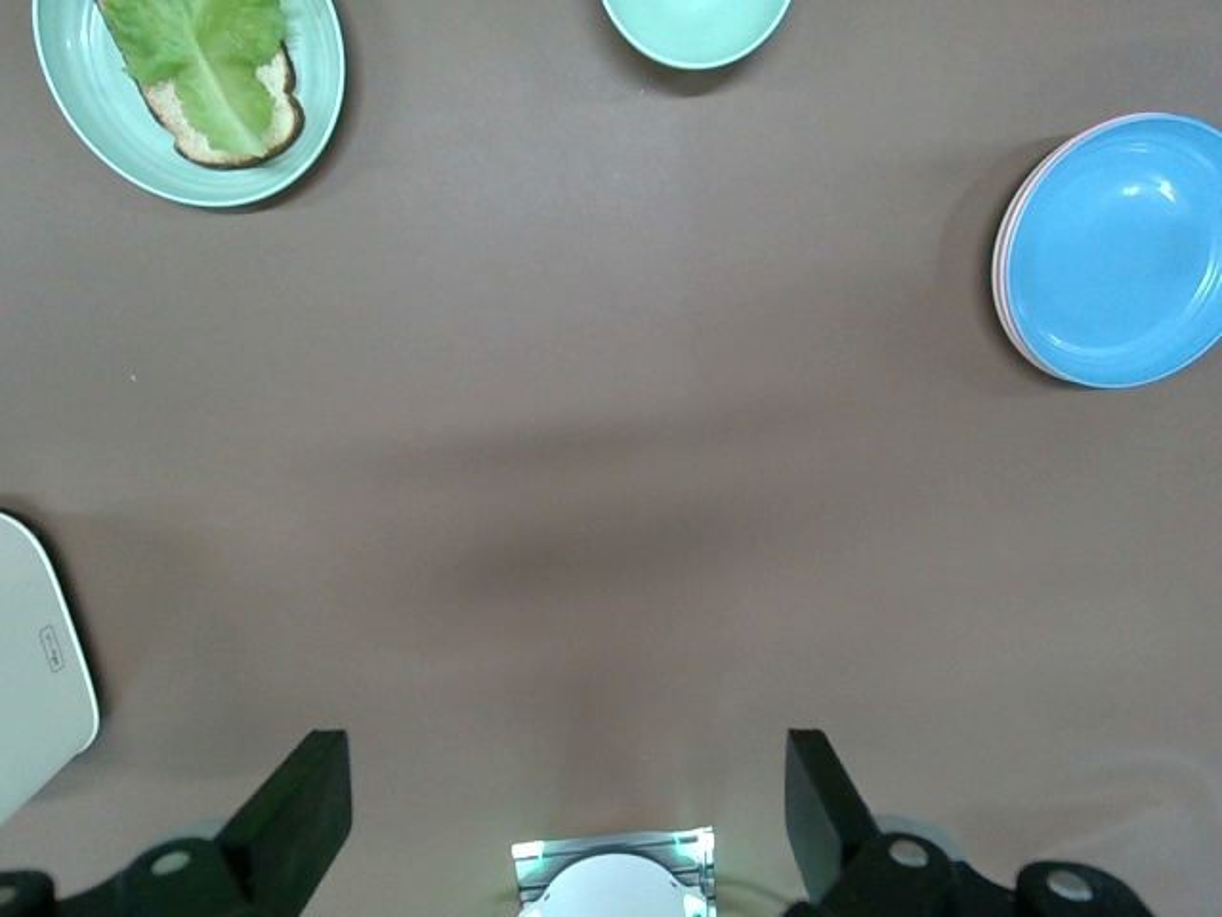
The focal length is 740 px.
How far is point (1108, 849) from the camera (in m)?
0.750
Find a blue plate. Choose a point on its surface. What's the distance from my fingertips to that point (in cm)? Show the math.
Where the fingertips would meet: pixel (570, 746), depth ≈ 16.4 cm
Blue plate: pixel (1110, 272), depth ≈ 57.9 cm
Ahead = object depth − fingertip depth = 57.9 − 16.4 = 41.5 cm
Right of the fingertips ≈ 40.0 cm
Down from the fingertips ≈ -21.6 cm
Distance = √(ahead² + right² + down²) = √(41.5² + 40.0² + (-21.6)²) = 61.6 cm
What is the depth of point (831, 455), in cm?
61.9
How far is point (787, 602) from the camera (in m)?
0.654
